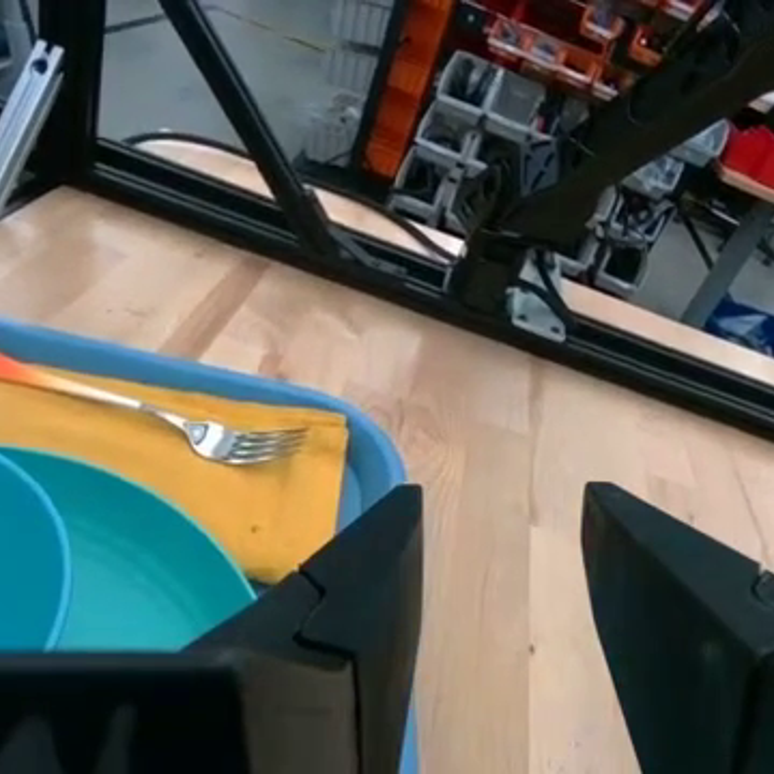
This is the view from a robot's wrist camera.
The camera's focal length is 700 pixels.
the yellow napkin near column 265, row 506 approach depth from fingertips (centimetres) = 22
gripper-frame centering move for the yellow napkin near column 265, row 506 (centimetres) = left by 10; down by 13
